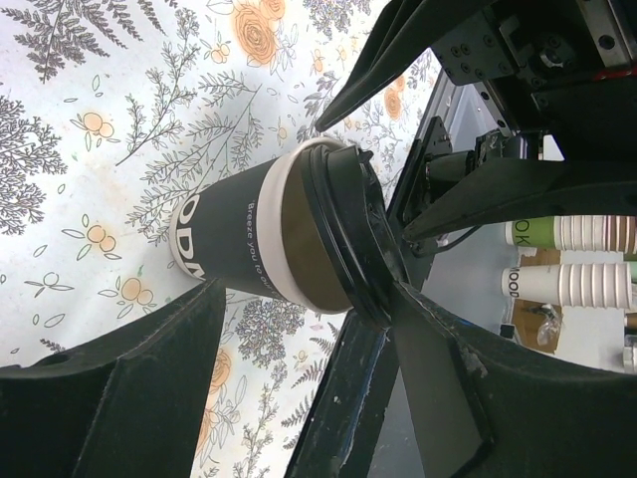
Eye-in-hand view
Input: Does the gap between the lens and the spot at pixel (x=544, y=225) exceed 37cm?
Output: yes
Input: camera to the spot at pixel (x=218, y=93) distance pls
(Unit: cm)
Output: It's 27.5cm away.
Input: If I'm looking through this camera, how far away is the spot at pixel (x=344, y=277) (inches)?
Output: Its depth is about 5.7in.
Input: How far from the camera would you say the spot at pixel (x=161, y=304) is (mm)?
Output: The spot at pixel (x=161, y=304) sits about 239mm away.
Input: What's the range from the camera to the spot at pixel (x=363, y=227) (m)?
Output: It's roughly 0.140m from the lens.
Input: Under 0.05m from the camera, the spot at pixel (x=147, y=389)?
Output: no
